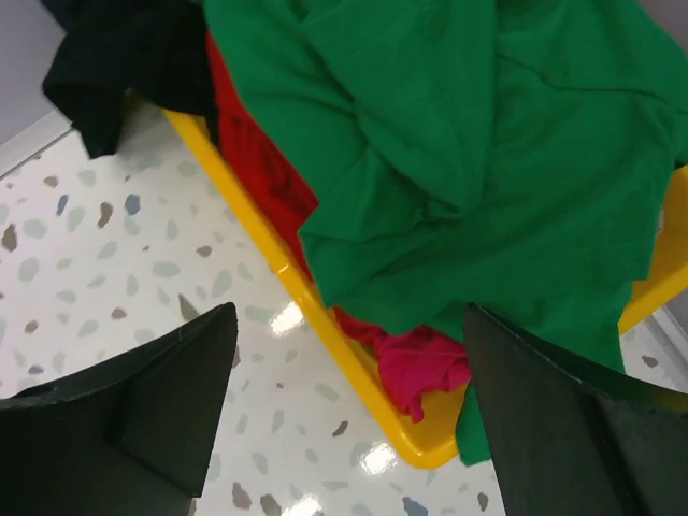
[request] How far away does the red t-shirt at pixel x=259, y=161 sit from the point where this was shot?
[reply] 24.0 cm.
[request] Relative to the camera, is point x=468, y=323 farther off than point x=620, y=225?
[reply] No.
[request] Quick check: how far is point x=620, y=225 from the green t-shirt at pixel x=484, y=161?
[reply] 7.3 cm.
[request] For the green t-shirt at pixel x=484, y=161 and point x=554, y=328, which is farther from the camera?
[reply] Point x=554, y=328.
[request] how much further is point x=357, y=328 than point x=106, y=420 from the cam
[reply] 18.5 cm.
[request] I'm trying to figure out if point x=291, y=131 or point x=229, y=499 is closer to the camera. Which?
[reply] Point x=291, y=131.
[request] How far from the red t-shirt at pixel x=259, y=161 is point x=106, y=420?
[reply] 18.9 cm.
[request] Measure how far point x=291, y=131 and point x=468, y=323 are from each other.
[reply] 12.2 cm.
